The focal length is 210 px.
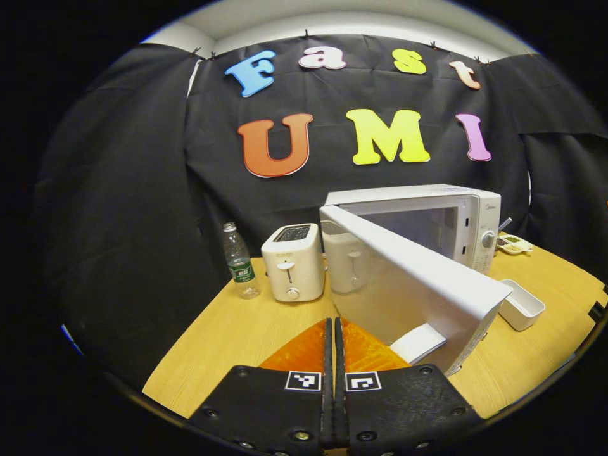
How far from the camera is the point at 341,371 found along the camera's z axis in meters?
0.070

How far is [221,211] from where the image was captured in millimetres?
806

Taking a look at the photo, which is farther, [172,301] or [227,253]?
[172,301]

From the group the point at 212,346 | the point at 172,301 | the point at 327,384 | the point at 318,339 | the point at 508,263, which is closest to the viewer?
the point at 327,384

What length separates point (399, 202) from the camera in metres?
0.339

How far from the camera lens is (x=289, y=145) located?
2.448 ft

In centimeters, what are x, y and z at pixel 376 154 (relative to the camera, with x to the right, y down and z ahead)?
(28.4, -34.6, 73.6)

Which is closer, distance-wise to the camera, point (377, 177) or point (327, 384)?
point (327, 384)

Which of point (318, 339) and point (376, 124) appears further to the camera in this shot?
point (376, 124)

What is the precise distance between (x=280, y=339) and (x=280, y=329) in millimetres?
33

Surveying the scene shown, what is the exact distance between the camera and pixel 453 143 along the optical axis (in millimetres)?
659

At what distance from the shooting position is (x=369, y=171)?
75.3cm

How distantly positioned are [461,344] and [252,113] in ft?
3.146

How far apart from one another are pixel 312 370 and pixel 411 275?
8.6 centimetres

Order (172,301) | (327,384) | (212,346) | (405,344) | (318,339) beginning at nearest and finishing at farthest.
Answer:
(327,384)
(405,344)
(318,339)
(212,346)
(172,301)

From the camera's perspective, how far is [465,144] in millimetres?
640

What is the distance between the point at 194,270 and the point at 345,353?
84.1 cm

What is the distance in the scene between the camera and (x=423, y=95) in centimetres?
64.1

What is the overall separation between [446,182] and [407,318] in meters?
0.861

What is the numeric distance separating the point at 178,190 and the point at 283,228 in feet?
1.684

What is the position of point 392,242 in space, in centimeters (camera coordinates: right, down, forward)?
(7.2, 1.4, 15.3)

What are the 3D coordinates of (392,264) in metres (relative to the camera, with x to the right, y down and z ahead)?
(0.062, 0.030, 0.131)

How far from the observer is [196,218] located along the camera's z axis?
777 millimetres
